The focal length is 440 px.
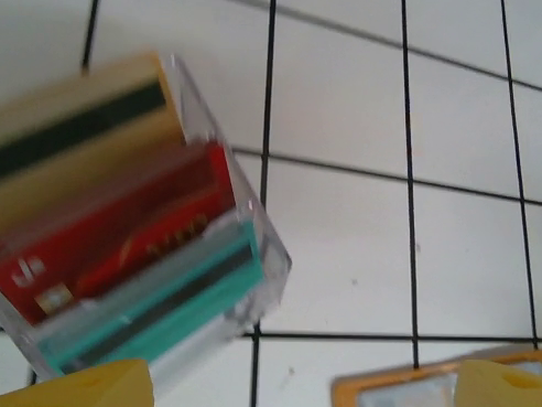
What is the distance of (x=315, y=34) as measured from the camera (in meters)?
0.286

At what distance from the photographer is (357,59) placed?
29.2 cm

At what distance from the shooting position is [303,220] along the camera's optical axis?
0.250 m

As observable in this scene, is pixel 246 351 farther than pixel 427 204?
No

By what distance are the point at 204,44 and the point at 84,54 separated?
0.065 meters

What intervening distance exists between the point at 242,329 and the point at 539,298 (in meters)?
0.216

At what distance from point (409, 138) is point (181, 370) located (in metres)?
0.201

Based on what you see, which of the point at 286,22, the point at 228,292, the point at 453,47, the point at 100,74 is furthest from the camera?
the point at 453,47

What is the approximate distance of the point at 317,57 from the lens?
0.923ft

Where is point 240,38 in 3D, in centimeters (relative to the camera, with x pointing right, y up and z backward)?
(-1.8, 9.9, -26.7)

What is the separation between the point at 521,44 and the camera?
13.86 inches

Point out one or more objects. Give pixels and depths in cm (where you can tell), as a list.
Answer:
- clear box [266, 277]
- credit cards [111, 241]: 16.7 cm

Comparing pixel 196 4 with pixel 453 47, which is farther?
pixel 453 47

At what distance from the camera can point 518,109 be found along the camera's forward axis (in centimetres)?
33.2

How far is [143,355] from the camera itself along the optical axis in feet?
0.571

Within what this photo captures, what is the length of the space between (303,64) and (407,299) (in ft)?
0.523

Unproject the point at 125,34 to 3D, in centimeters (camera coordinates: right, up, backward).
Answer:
(-7.9, 9.1, -24.4)

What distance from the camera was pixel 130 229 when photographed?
17.0 centimetres
